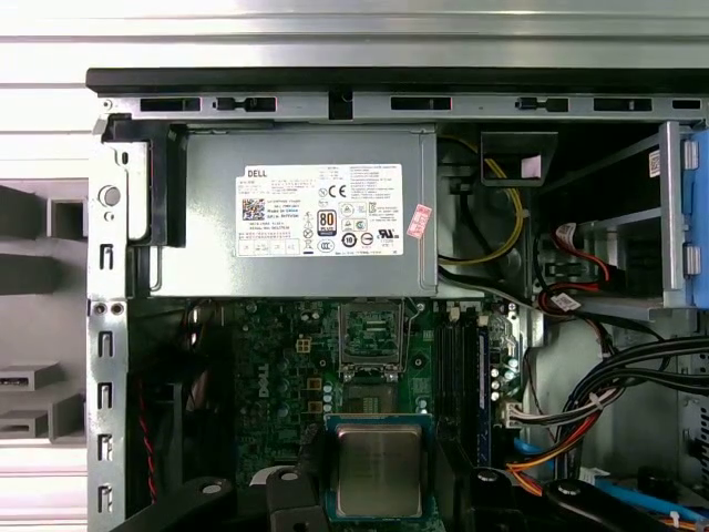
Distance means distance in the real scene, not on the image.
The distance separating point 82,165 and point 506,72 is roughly 34.0cm.
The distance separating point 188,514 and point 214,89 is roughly 16.9cm.
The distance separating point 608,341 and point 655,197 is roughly 13.0cm.
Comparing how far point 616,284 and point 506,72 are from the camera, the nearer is point 506,72.
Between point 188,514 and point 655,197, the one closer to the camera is point 188,514.
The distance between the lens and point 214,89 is 19.3cm.
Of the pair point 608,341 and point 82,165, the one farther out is point 82,165.
